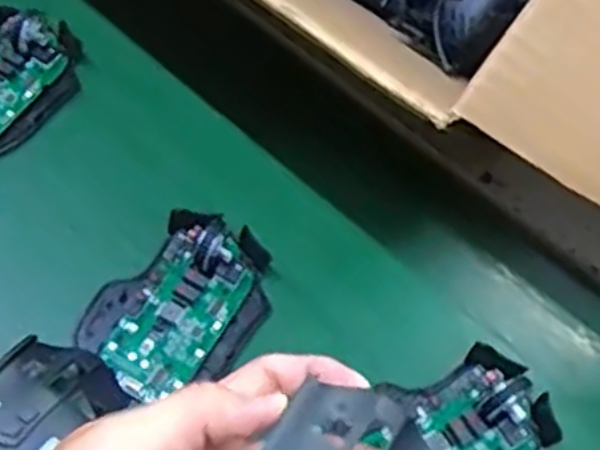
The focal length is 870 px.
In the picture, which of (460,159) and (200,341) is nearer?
(200,341)

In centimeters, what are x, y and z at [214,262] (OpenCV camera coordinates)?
(-4.3, 1.9, 43.4)

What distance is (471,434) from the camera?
417 millimetres

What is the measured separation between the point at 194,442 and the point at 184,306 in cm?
14.8

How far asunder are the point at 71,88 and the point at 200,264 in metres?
0.148

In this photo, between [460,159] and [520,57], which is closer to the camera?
[520,57]

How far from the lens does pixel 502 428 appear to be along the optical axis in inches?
16.58

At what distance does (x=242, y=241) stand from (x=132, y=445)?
0.651 ft

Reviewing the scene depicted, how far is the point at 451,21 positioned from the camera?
0.477m

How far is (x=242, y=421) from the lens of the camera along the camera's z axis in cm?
28.8

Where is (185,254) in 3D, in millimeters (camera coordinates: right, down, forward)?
(-58, 15, 438)

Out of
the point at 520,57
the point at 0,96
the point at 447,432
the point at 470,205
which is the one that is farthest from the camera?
the point at 470,205

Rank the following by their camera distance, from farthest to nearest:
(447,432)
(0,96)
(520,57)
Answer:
(0,96)
(447,432)
(520,57)

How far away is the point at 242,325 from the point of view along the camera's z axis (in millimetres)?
436

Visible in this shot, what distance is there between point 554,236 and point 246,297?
0.617 feet

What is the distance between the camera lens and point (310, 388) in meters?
0.304

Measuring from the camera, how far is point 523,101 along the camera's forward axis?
36.4 centimetres

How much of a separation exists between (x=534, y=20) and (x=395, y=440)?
0.171 metres

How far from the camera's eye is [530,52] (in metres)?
0.354

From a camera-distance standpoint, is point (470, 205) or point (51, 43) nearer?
point (51, 43)

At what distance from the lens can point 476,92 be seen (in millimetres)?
357

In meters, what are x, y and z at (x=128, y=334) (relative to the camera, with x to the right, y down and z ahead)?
(-0.084, 0.054, 0.419)

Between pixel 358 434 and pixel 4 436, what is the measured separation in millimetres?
152
